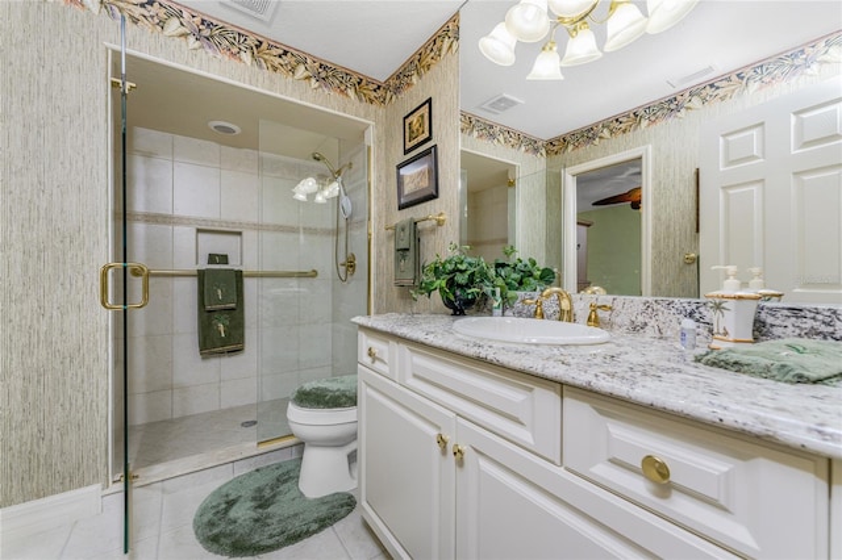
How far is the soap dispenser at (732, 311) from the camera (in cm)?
74.0
